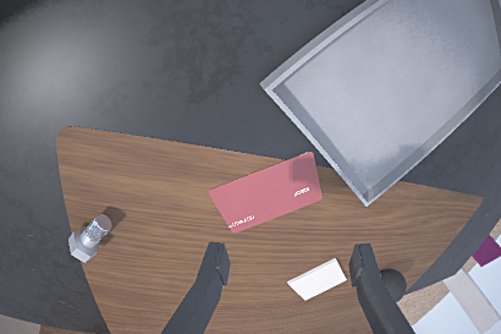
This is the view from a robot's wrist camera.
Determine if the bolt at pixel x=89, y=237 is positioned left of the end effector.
Yep.
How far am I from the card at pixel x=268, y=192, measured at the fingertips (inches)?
3.4 inches away.
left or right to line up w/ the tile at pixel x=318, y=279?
My answer: right.
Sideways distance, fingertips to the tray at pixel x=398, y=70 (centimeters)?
My estimate is 8.2 centimeters right.
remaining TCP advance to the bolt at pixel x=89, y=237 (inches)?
0.6 inches along the approach axis.
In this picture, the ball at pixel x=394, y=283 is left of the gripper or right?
Right!
